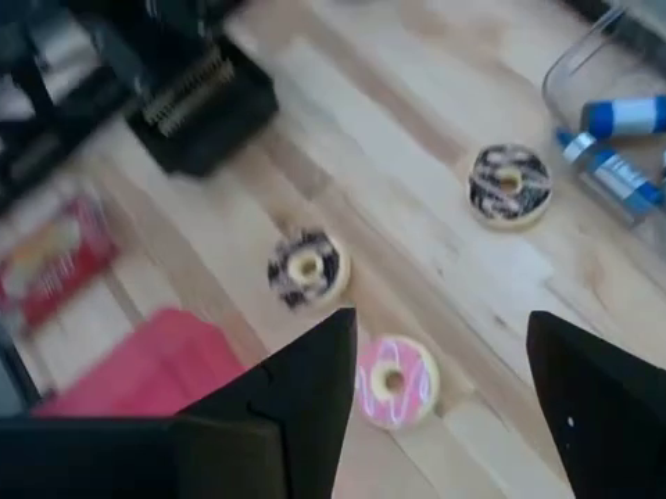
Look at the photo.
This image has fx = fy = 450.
**Fingertips to the chocolate donut at (509, 180), what's the distance?
1) 35 centimeters
2) 4 centimeters
3) 17 centimeters
4) 8 centimeters**
1) 35 centimeters

**Sideways move to line up with the bottle at (625, 117), please.
1) right by 20 centimeters
2) left by 20 centimeters**
1) right by 20 centimeters

**If the end effector should aim straight at the pink donut at (396, 379), what in-plane move is needed?
1) left by 2 centimeters, up by 20 centimeters
2) left by 2 centimeters, down by 20 centimeters**
2) left by 2 centimeters, down by 20 centimeters

**Does the TCP fall short of the pink donut at (396, 379) after 40 centimeters along its heading?
1) No
2) Yes**
1) No

